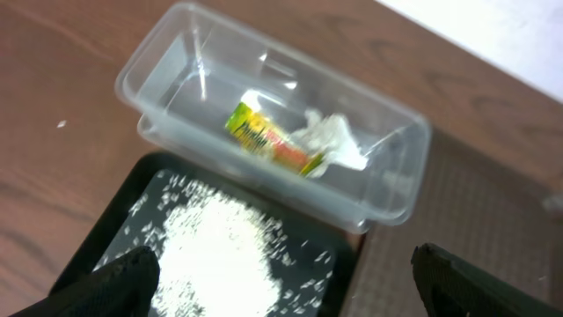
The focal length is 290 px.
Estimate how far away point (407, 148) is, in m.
0.343
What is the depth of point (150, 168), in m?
0.344
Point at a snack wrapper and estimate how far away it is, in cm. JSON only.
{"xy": [265, 140], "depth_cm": 37.1}
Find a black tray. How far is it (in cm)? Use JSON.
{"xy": [303, 229], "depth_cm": 36.4}
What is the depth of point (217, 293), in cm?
32.2
